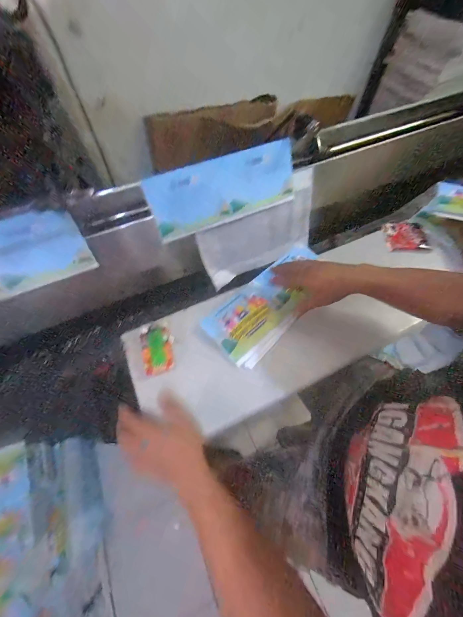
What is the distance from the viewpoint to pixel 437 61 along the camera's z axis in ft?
2.665

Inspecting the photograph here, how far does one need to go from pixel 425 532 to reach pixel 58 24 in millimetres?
1160

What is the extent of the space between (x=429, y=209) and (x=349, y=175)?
0.213 m

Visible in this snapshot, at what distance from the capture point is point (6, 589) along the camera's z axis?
0.580 m

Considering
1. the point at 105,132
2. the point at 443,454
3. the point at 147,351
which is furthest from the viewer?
the point at 105,132

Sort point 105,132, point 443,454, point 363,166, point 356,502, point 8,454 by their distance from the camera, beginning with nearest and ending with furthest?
point 443,454, point 356,502, point 363,166, point 8,454, point 105,132

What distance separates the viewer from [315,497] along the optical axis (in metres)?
0.455

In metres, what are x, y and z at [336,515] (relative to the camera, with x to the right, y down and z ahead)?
(0.186, 0.365, 0.429)

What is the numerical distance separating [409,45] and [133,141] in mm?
964

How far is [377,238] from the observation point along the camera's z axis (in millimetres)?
610

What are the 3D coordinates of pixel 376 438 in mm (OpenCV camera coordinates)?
(205, 184, 343)

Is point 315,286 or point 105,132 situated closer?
point 315,286

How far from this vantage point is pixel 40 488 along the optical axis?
70.6 cm

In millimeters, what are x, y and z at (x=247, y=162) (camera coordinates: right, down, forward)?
(32, -292, 485)

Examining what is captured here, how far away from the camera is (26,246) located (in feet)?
1.366

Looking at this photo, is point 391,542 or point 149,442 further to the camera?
point 149,442

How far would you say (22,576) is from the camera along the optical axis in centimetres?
60.8

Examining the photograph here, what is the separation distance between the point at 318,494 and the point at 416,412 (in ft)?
0.932

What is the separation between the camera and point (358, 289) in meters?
0.458

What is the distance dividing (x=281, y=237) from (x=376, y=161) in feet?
1.002

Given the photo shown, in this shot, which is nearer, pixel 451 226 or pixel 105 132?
pixel 451 226

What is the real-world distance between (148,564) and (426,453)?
1185 millimetres

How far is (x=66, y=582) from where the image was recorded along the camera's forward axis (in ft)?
2.277
